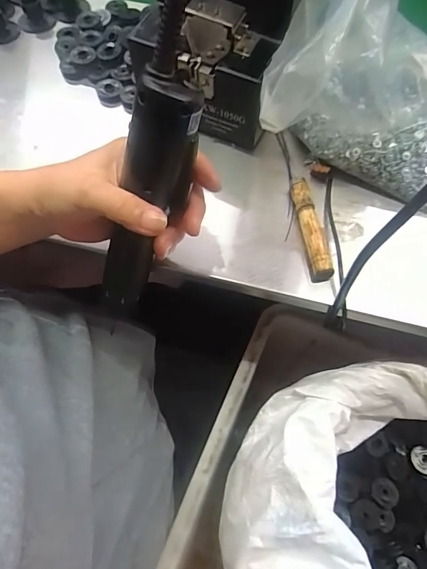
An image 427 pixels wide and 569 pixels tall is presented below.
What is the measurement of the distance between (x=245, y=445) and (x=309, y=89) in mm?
314

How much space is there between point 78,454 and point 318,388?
0.672 feet

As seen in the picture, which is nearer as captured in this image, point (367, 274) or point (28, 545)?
point (28, 545)

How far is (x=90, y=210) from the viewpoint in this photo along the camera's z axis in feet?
0.851

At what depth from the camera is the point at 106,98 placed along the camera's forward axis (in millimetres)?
409

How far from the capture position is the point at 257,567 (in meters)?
0.322

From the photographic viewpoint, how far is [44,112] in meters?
0.410

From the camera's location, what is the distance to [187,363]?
47.0 centimetres

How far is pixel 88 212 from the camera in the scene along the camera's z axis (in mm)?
265

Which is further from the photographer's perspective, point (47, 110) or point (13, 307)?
point (47, 110)

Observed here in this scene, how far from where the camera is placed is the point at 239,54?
324mm

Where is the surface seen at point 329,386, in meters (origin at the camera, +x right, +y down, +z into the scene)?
(0.104, 0.091, 0.359)

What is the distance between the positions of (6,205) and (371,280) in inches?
13.76

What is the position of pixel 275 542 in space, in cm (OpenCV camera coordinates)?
(4.8, 19.8, 31.6)

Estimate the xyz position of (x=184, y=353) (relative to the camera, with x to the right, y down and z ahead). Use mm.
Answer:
(-33, 80, 472)

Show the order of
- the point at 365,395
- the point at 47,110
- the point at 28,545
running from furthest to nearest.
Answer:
the point at 47,110 > the point at 365,395 > the point at 28,545

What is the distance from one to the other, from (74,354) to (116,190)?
0.539 feet

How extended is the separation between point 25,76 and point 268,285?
34.5cm

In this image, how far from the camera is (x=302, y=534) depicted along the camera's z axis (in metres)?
0.306

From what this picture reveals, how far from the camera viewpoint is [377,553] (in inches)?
14.82

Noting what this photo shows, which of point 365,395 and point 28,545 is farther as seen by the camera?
point 365,395

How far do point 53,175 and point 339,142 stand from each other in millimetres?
245

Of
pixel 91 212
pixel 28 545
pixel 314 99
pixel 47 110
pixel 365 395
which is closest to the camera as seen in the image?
pixel 28 545
